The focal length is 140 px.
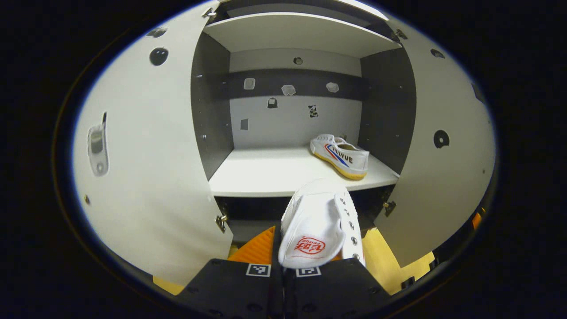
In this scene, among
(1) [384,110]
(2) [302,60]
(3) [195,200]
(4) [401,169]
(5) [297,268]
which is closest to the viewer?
(5) [297,268]

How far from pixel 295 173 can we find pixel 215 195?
7.48 inches

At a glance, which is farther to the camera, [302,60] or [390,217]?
[302,60]

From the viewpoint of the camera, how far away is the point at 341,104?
447mm

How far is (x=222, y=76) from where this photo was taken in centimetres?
32.9

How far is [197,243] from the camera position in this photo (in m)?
0.170

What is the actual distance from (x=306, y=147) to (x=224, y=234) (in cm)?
41.4

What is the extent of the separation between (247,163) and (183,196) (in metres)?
0.234

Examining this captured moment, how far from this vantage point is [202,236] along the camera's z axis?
19.3 cm

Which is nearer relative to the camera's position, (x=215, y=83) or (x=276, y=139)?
(x=215, y=83)

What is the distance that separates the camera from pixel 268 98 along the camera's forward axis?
1.442ft

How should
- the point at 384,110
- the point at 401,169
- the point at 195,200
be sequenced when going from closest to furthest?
the point at 195,200 < the point at 401,169 < the point at 384,110

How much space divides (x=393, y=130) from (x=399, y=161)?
99mm

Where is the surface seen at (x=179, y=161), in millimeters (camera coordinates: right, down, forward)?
(-152, 0, 166)

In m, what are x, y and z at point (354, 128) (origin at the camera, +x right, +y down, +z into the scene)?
(0.276, -0.148, 0.488)

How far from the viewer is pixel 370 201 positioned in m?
0.397

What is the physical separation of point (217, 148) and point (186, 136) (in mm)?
173

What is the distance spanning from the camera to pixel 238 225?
15.00 inches

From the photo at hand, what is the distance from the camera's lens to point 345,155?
0.981 ft

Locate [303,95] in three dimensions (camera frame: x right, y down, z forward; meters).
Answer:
(0.068, -0.258, 0.436)

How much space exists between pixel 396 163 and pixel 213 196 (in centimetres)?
46.9

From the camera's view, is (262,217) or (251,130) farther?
(251,130)

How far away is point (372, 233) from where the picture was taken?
16.67 inches
